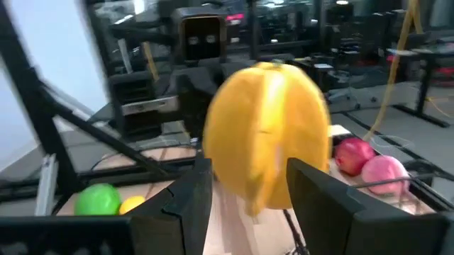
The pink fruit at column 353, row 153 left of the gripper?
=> nope
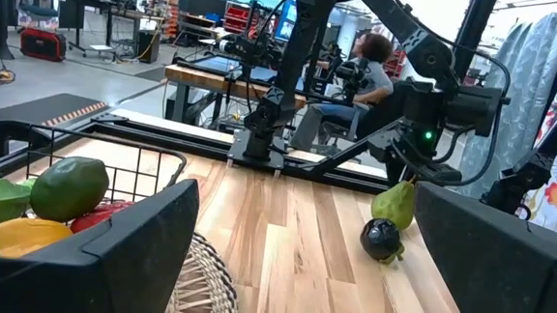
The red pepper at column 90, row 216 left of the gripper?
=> yep
